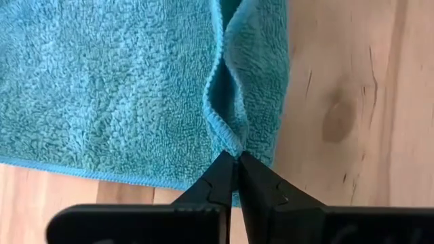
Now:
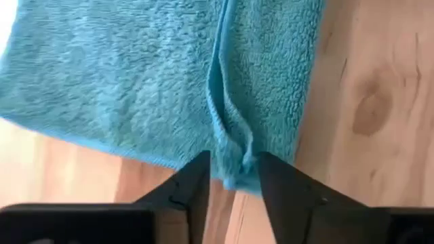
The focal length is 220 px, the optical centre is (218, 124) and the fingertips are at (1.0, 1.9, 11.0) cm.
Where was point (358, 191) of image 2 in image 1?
[332, 196]
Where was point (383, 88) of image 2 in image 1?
[345, 97]
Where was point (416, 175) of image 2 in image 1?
[382, 177]
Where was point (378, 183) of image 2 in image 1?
[350, 187]
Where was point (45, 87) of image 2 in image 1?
[12, 115]
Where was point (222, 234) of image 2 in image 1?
out of view
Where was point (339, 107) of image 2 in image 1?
[308, 117]
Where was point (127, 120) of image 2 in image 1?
[104, 141]
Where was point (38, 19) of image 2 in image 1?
[3, 46]
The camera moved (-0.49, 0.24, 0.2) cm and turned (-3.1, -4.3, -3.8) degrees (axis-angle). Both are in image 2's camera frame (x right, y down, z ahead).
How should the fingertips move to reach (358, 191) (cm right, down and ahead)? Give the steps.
Match in image 1: (332, 196)
Lens distortion: small, but the parallax is too slight for a reliable depth
Depth ≈ 12.4 cm
Right of the camera = (x - centre x) * depth / focal length = (358 - 218) * 12.4 / 220 = 7.9 cm
Down from the camera = (y - centre y) * depth / focal length = (191 - 124) * 12.4 / 220 = 3.8 cm
From the fingertips = (right, down, depth) - fingertips = (7.9, 3.8, 12.4) - (1.0, 1.9, 11.0) = (6.9, 1.9, 1.4) cm
Is that point where the fingertips would close? no
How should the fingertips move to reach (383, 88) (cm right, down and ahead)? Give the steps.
Match in image 1: (345, 97)
Lens distortion: small
Corrected for the turn = (345, 97) rotated by (3.1, 4.3, 3.8) degrees = (371, 93)
Disparity in x = 371 - 383 = -12 px
Pixels from centre = 371 - 218 = 153 px
Depth = (focal length * move right - pixels from centre * move ahead) / disparity = (220 * (-0.49) - 153 * 0.2) / (-12) = (-107.8 - 30.6) / (-12) = -138.4 / (-12) = 11.5 cm
Right of the camera = (x - centre x) * depth / focal length = (383 - 218) * 11.5 / 220 = 8.6 cm
Down from the camera = (y - centre y) * depth / focal length = (88 - 124) * 11.5 / 220 = -1.9 cm
From the fingertips = (right, down, depth) - fingertips = (8.6, -1.9, 11.5) - (1.0, 1.9, 11.0) = (7.6, -3.8, 0.5) cm
Is that point where the fingertips would close? no
